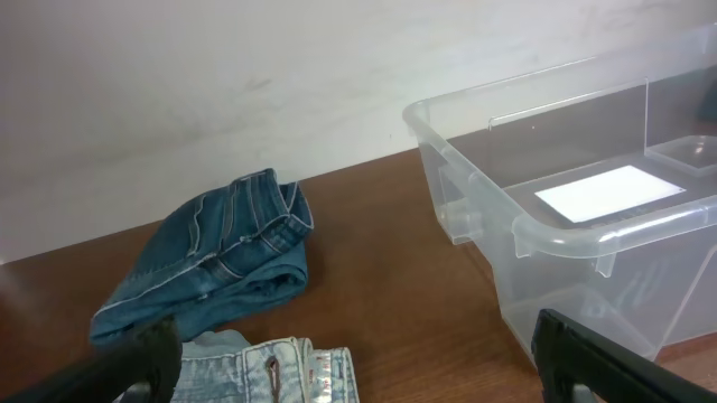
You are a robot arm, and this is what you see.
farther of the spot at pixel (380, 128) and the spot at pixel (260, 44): The spot at pixel (380, 128)
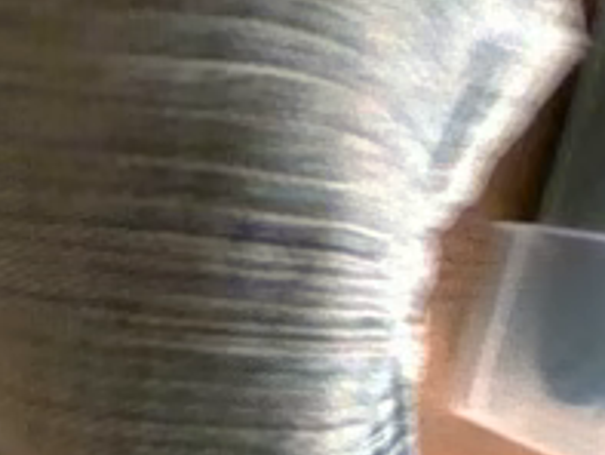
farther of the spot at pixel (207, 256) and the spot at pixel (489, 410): The spot at pixel (489, 410)
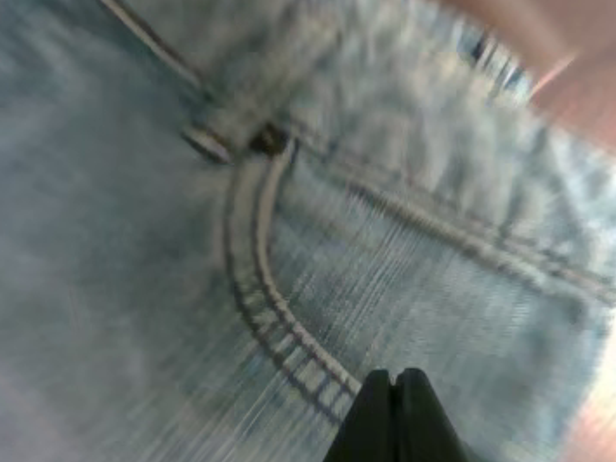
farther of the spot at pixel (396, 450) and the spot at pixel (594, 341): The spot at pixel (594, 341)
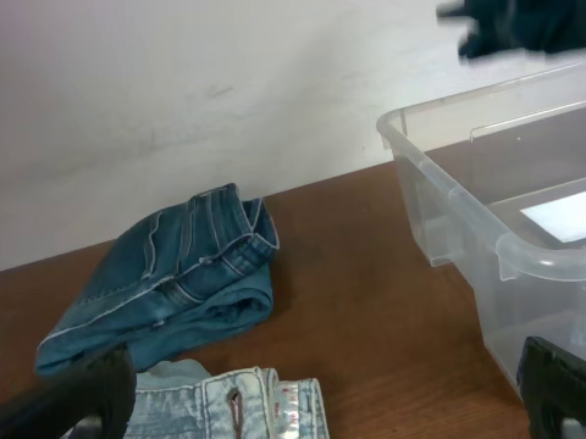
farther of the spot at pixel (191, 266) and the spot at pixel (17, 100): The spot at pixel (17, 100)
